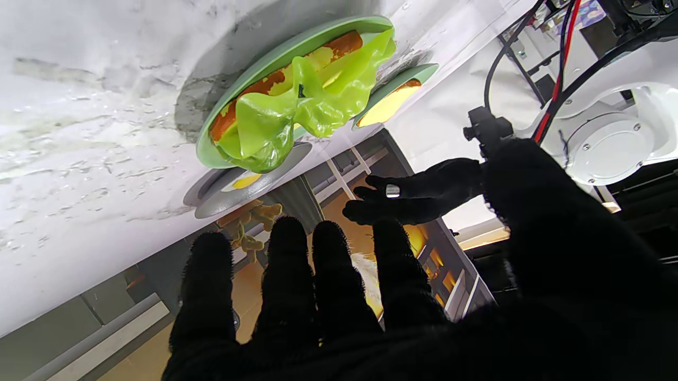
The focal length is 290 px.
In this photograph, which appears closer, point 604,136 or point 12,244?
point 12,244

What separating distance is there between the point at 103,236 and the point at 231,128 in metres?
0.207

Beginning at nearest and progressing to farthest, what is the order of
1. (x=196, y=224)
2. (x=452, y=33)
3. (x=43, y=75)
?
(x=43, y=75), (x=452, y=33), (x=196, y=224)

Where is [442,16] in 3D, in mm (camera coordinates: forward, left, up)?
(322, -115, 196)

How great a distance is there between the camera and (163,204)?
12.31 inches

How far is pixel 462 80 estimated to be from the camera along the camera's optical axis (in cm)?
181.8

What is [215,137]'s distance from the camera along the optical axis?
20.0 centimetres

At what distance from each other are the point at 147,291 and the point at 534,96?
216.1 centimetres

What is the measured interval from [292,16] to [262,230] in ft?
1.965

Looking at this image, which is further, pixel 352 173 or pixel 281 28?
pixel 352 173

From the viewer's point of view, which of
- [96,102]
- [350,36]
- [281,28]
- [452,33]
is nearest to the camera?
[96,102]

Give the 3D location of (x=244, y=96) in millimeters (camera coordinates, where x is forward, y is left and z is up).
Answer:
(177, 58, 57)

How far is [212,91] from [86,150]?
0.243ft

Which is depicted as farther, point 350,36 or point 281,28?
point 350,36

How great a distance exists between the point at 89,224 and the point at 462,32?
20.95 inches

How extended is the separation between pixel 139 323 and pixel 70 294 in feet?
0.409

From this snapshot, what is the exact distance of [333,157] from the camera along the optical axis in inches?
38.20

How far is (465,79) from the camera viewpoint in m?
1.810

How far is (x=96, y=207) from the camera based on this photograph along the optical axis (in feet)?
0.734

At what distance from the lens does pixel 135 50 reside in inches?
4.68

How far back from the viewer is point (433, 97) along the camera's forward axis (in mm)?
1872

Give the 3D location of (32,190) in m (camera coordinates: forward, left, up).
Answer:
(0.157, 0.168, 0.000)

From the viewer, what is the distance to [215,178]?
341 mm
